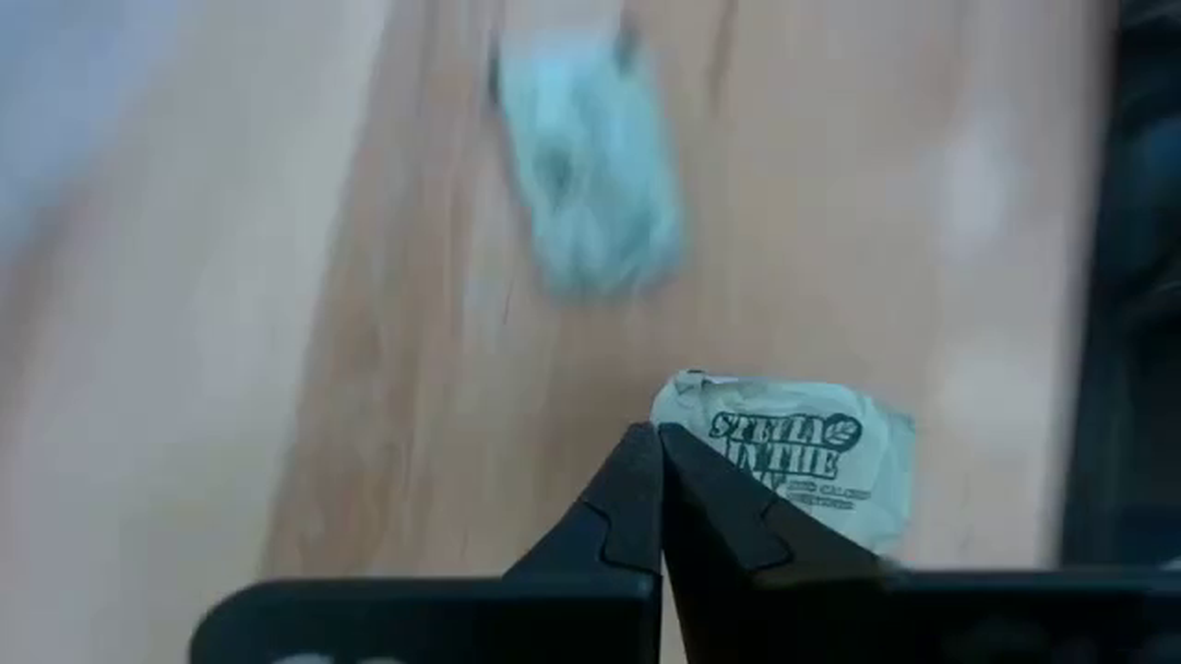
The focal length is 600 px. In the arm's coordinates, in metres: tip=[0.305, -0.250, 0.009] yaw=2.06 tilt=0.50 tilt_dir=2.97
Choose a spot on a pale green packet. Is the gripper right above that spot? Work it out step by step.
Pale green packet: at (818, 439)
Where the gripper would land: (612, 430)
Gap right in the picture: about 0.033 m
Gap up in the picture: about 0.000 m
Picture right, in the arm's axes = (cos(yaw), sin(yaw)) = (cos(2.06), sin(2.06)) = (-0.470, 0.883)
Picture up, in the arm's axes = (-sin(yaw), cos(yaw)) = (-0.883, -0.470)
Move = gap right * picture right + gap up * picture up = 0.033 * (-0.470, 0.883) + 0.000 * (-0.883, -0.470) = (-0.016, 0.029) m
Goal = tip + move = (0.305, -0.250) + (-0.016, 0.029) = (0.289, -0.221) m
Distance to move = sqrt((-0.016)^2 + 0.029^2) = 0.033 m
Lined up (within 0.02 m)? 0.033 >= 0.02, so no
